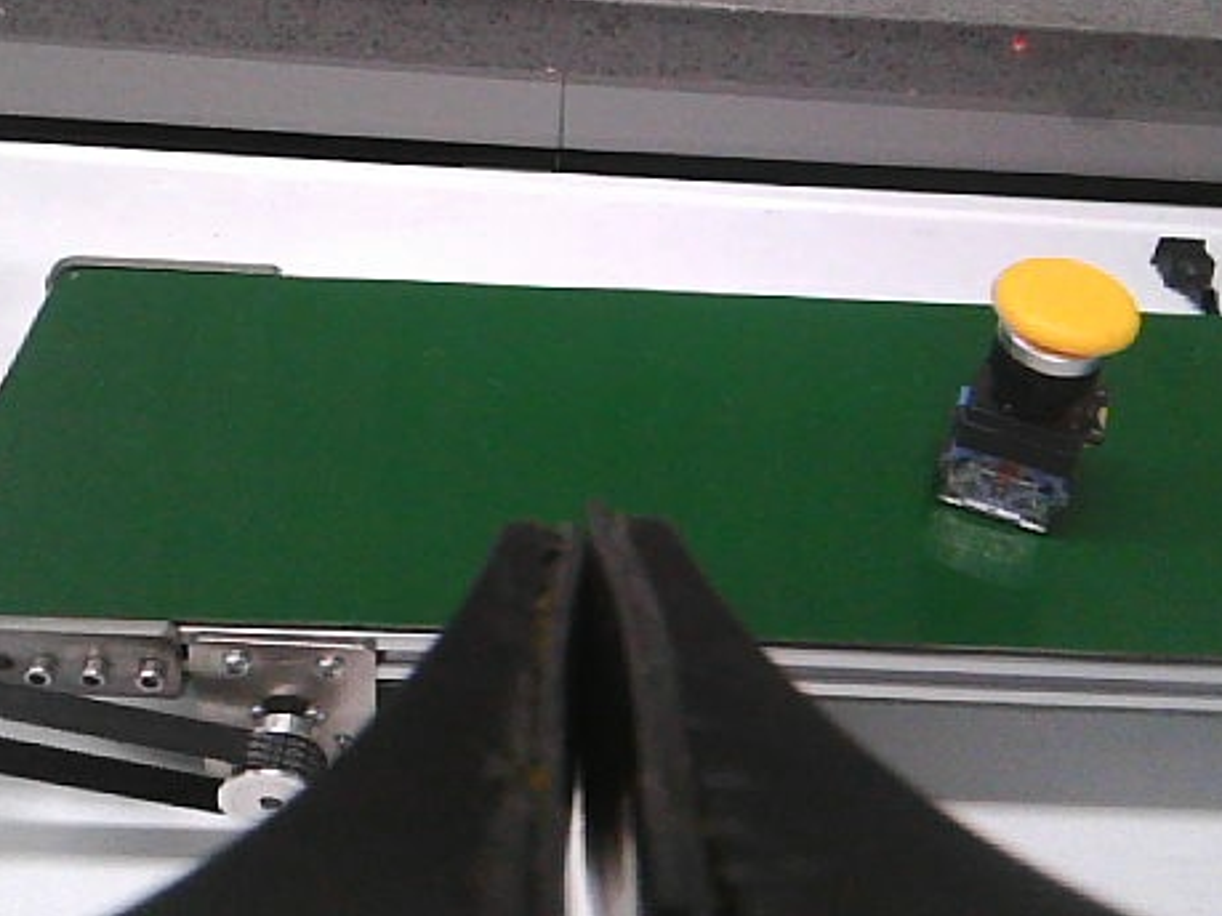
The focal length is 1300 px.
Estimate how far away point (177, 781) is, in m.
0.350
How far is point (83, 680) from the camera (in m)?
0.342
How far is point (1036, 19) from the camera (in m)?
0.592
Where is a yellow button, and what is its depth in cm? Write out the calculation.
Location: (1060, 304)
Opposite edges: (997, 307), (1138, 307)
Apparent span = 1138 - 997 = 141 px
Real span: about 3.7 cm
Distance from the camera = focal length * real span / apparent span = 1300 * 3.7 / 141 = 34.1 cm
